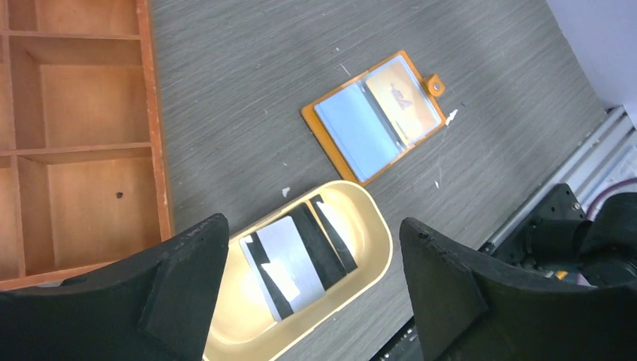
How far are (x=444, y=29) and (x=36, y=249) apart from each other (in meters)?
0.476

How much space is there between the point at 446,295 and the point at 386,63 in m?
0.321

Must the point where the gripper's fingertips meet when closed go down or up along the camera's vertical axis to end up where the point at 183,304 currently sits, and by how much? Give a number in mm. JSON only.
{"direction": "down", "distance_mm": 20}

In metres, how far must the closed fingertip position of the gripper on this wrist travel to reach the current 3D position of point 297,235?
0.168

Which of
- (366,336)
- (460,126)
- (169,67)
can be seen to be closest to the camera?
(169,67)

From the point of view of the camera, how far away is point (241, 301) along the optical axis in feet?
0.954

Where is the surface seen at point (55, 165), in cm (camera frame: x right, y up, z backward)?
(-21.0, 1.3, -25.7)

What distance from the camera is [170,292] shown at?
0.296 feet

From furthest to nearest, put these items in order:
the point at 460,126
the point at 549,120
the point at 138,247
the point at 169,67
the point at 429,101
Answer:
the point at 549,120, the point at 460,126, the point at 429,101, the point at 169,67, the point at 138,247

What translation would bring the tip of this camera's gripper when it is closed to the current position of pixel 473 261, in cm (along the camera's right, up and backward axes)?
(4.5, -0.4, 6.0)

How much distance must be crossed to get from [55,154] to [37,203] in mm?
39

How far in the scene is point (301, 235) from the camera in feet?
1.034

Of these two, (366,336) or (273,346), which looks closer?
(273,346)

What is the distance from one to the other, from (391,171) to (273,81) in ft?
0.528

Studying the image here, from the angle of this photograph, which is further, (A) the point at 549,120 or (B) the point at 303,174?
(A) the point at 549,120

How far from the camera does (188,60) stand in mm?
305

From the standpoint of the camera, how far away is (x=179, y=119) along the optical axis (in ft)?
0.971

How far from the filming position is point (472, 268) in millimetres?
83

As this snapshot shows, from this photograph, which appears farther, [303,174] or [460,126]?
[460,126]

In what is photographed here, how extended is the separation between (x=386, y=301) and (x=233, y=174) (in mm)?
207

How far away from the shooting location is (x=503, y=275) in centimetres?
7.6

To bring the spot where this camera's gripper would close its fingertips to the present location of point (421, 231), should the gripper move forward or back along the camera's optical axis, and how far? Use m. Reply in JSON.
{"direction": "back", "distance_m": 0.031}

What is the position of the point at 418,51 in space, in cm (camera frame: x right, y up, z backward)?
(12.4, 16.2, -39.9)

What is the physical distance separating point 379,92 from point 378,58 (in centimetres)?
4.8

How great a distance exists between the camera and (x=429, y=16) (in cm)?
41.1

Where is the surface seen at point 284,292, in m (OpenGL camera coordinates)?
(-0.032, -0.103, -0.304)

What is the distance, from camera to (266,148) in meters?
0.320
